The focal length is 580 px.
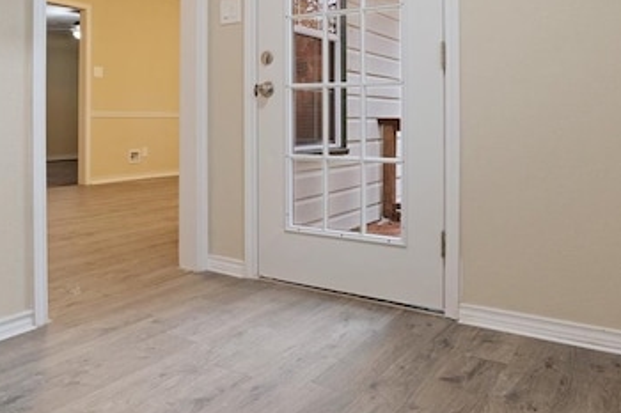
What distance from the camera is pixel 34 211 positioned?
2.09m

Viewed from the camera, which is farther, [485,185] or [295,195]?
[295,195]

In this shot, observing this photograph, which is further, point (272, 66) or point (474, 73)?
point (272, 66)

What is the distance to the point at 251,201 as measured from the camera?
2787 mm

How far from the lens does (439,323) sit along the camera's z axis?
7.41 ft

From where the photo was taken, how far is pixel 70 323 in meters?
2.20

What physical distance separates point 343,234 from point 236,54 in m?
1.02

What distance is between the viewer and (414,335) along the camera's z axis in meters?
2.14

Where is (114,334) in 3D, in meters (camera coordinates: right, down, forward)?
(-0.71, 0.46, 2.11)

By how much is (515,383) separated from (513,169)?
76 centimetres

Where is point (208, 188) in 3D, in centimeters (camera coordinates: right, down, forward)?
(-52, -10, 291)

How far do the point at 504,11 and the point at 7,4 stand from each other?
177 cm

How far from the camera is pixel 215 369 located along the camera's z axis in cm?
183

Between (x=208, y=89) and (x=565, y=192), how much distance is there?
5.59 ft

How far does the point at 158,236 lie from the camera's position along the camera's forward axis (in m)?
3.82

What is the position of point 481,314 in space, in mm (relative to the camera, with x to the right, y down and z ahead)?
(645, 402, 2243)

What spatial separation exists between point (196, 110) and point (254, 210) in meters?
0.58

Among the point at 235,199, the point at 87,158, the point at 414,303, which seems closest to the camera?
the point at 414,303

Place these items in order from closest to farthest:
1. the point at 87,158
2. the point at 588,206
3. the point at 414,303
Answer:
the point at 588,206
the point at 414,303
the point at 87,158

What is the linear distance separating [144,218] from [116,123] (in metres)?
2.89

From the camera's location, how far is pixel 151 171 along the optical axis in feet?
24.7

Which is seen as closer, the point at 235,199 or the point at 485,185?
the point at 485,185

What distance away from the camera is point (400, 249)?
7.93 feet
